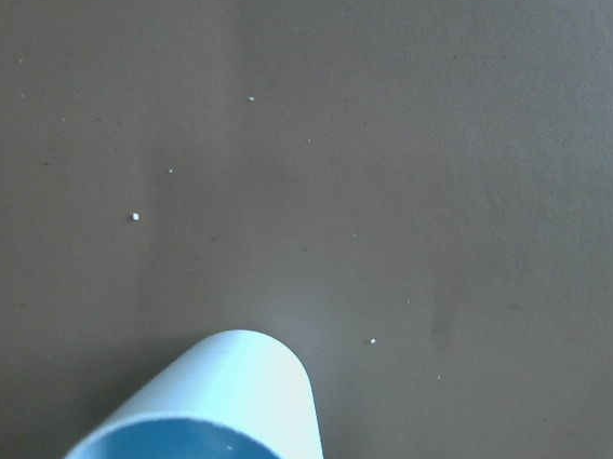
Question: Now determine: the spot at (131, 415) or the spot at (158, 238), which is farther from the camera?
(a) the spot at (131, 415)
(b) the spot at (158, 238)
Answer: b

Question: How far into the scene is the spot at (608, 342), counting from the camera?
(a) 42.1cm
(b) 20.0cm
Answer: b

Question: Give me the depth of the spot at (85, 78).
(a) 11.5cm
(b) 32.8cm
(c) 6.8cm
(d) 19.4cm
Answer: d

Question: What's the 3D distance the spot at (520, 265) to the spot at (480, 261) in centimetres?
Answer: 1.6cm

